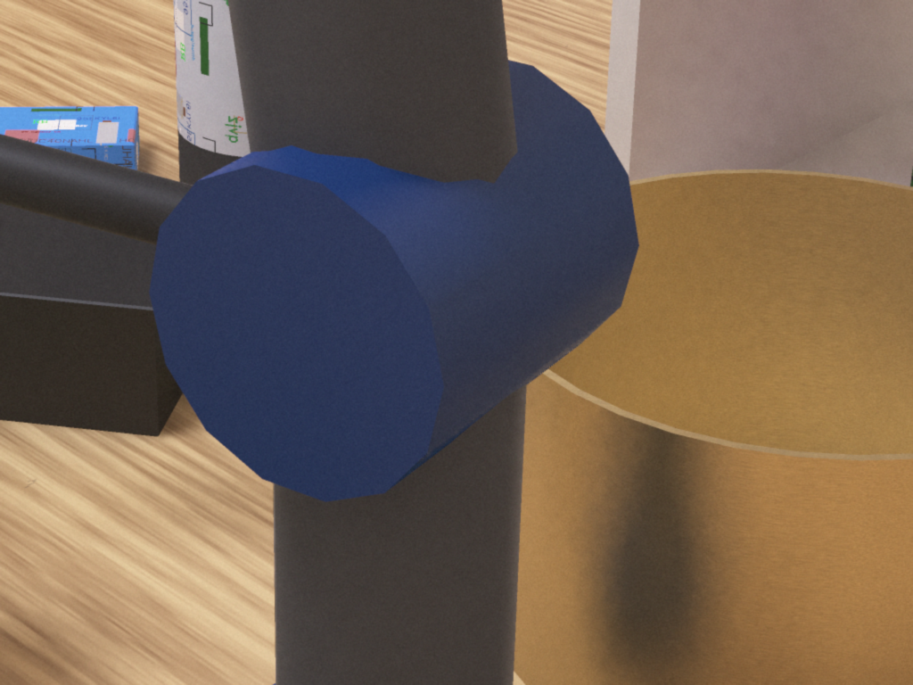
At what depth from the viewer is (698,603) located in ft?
2.193

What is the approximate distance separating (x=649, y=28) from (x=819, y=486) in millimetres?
355

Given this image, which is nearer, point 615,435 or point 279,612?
point 279,612

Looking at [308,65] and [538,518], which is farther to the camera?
[538,518]

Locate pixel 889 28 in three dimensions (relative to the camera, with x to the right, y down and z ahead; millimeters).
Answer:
(206, -149, 1109)

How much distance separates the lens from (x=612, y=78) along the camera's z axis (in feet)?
3.162

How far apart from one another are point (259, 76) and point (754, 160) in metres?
0.552

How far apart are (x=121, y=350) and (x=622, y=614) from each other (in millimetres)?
251

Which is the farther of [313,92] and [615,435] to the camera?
[615,435]

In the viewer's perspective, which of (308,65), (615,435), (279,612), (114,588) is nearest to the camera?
(308,65)

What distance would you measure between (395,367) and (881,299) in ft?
1.118

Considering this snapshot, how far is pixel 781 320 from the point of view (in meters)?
0.834

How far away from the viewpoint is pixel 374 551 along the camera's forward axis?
0.571 m

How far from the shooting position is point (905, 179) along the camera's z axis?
1.063 metres

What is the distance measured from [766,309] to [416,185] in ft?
1.083

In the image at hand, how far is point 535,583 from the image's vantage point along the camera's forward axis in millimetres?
711

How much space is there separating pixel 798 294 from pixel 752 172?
0.050m

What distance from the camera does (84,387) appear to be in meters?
0.861

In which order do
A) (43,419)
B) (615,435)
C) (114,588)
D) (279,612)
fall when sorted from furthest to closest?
(43,419), (114,588), (615,435), (279,612)

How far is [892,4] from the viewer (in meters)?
1.104

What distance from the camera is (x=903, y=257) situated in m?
0.811

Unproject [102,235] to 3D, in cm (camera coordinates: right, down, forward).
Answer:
(-13.6, -4.1, 89.4)

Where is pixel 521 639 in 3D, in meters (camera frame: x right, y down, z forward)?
(0.020, 0.093, 0.730)
